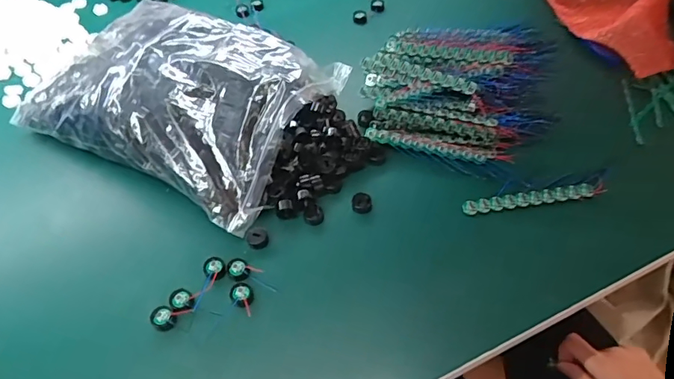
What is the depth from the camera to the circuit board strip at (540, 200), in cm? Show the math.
Edge pixels: (462, 209), (603, 187)
True size parallel to the image plane ≈ 15.3 cm
Size in pixels = √((603 − 462)² + (209 − 187)²) = 143 px
Focal length ≈ 480 px
Depth = focal length × true size / size in pixels = 480 × 15.3 / 143 = 51.4 cm
